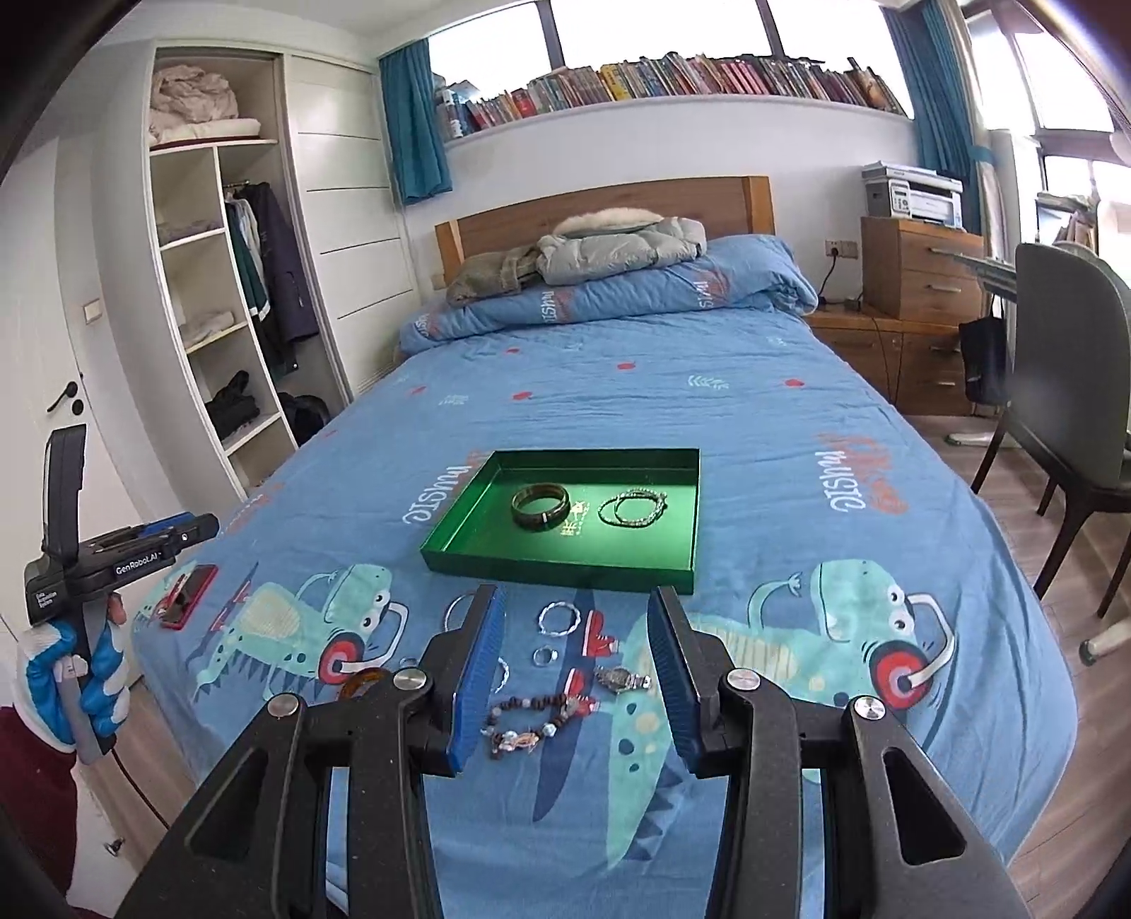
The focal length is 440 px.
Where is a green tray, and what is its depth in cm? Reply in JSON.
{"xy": [477, 541], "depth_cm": 52.2}
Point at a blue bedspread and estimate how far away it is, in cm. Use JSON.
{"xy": [838, 537], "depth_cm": 40.8}
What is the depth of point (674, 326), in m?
1.258
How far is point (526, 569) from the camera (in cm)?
43.6
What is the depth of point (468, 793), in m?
0.275
